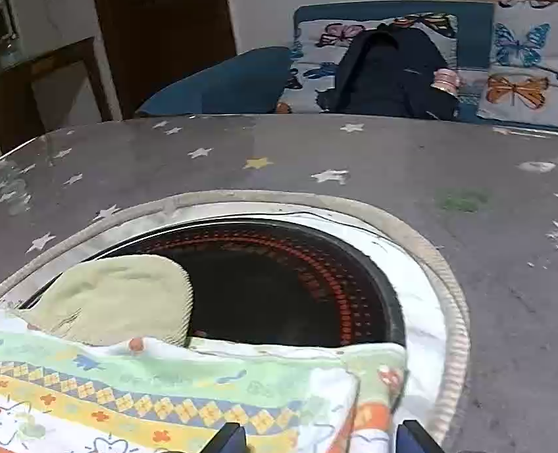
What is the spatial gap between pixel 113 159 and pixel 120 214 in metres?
0.162

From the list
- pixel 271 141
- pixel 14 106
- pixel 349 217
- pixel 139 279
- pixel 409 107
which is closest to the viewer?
pixel 139 279

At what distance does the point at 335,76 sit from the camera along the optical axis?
4.676ft

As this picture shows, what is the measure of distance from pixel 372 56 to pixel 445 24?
15.67 inches

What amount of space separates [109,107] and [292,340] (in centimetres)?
280.1

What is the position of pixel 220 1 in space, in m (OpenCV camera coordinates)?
(-0.282, -1.048, 2.074)

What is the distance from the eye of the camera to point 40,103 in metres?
2.949

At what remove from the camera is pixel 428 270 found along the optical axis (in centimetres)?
23.5

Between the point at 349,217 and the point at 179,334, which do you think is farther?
the point at 349,217

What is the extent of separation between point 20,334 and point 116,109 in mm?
2719

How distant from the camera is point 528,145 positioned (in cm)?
36.6

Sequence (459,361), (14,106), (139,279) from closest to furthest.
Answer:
(459,361), (139,279), (14,106)

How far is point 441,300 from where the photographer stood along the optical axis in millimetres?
212

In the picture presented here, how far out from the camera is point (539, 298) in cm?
20.2

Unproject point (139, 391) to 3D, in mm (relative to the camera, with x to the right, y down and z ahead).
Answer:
(-57, 63, 180)

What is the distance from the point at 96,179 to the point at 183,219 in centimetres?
16.9

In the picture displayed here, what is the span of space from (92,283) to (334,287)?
13.9 cm

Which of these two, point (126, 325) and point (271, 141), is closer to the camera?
point (126, 325)

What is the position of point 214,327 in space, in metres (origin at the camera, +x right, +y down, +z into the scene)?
(-0.031, 0.047, 0.226)

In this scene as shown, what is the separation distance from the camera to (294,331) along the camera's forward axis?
215 mm

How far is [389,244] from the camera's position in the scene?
10.51 inches

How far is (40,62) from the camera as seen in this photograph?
2262 millimetres

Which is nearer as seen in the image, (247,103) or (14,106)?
(247,103)
